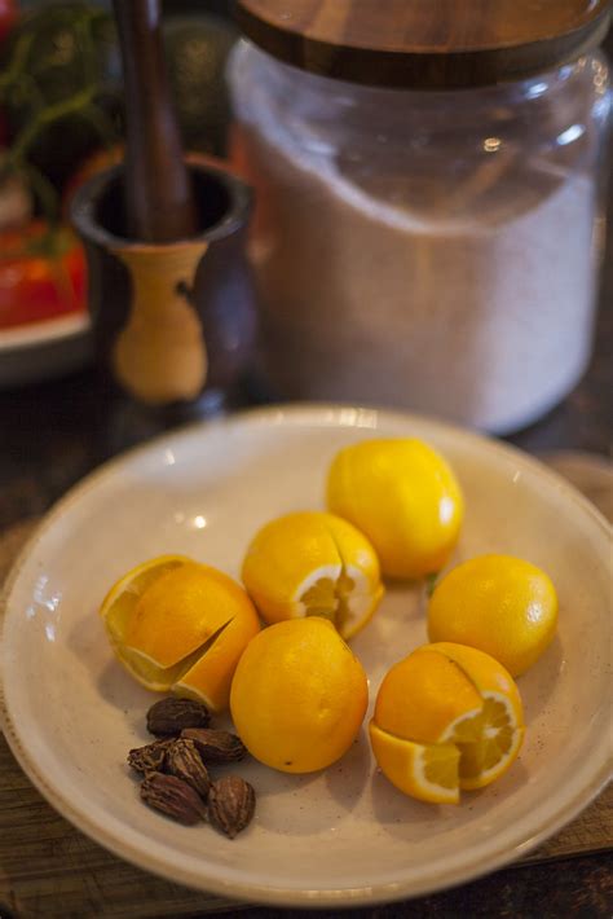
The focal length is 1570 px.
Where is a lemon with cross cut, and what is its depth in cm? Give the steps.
Position in the image: (446, 722)
Edge pixels: (405, 794), (486, 654)
Span in the image = √((486 - 405)² + (794 - 654)²) = 162 px
True span ≈ 6.4 cm
Depth = focal length × true span / span in the image = 1570 × 6.4 / 162 = 62.0 cm
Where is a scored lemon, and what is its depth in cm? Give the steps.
Position in the image: (180, 627)
Edge pixels: (118, 581), (234, 668)
Span in the image = √((234 - 118)² + (668 - 581)²) = 145 px
True span ≈ 6.2 cm
Depth = focal length × true span / span in the image = 1570 × 6.2 / 145 = 67.1 cm
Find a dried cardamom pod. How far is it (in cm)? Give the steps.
Position in the image: (230, 804)
Edge pixels: (229, 836), (233, 775)
Span in the image = √((233 - 229)² + (836 - 775)²) = 61 px
True span ≈ 2.4 cm
Depth = focal length × true span / span in the image = 1570 × 2.4 / 61 = 61.8 cm
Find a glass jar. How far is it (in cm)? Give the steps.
Position in the image: (423, 234)
Edge pixels: (237, 141), (590, 320)
Span in the image = √((590 - 237)² + (320 - 141)²) = 396 px
True span ≈ 20.4 cm
Depth = focal length × true span / span in the image = 1570 × 20.4 / 396 = 80.9 cm
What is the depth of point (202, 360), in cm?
82.2
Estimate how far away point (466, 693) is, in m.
0.621
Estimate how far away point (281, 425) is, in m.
0.813
